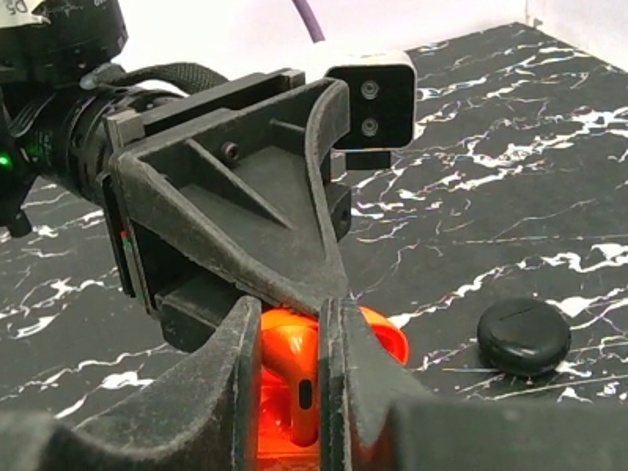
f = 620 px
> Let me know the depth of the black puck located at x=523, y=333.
About 33 centimetres from the camera.
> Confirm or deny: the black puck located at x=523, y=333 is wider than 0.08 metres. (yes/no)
no
